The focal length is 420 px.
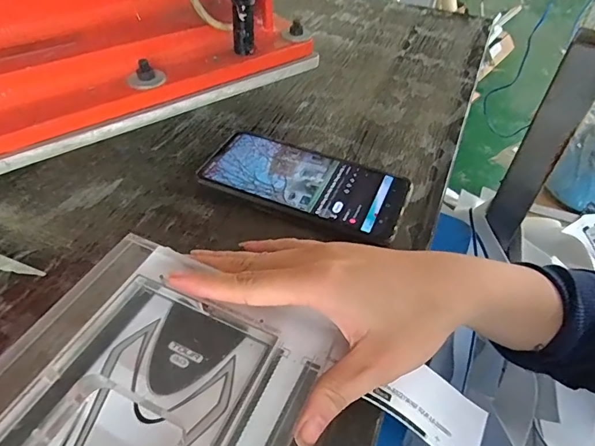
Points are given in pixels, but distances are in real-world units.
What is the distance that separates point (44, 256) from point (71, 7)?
209mm

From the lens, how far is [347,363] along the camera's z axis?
216 mm

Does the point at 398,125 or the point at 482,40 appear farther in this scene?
the point at 482,40

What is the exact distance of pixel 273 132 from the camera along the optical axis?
1.318 ft

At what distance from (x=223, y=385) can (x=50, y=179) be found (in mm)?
240

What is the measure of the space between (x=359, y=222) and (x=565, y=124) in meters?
0.16

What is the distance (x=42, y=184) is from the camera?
0.34m

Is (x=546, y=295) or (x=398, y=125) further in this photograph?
(x=398, y=125)

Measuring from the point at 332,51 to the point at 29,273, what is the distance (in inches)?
16.21

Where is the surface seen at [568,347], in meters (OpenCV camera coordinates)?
(0.170, 0.078, 0.263)

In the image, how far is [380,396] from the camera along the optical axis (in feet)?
0.75

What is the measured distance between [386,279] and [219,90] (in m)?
0.22

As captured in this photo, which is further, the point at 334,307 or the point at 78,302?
the point at 78,302

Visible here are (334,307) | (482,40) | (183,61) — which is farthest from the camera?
(482,40)

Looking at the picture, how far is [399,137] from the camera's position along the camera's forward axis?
40.2 centimetres

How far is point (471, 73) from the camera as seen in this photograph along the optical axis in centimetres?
48.7

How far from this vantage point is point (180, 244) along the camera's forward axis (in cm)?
30.3

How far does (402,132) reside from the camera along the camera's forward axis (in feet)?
1.33

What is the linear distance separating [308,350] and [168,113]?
21.9 centimetres

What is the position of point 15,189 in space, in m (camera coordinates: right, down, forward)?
(-0.227, -0.027, 0.338)

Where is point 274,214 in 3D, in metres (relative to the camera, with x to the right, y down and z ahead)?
(-0.017, -0.006, 0.316)

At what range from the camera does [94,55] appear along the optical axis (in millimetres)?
324

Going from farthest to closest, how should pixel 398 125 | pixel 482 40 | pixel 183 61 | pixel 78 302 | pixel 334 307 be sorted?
1. pixel 482 40
2. pixel 398 125
3. pixel 183 61
4. pixel 78 302
5. pixel 334 307
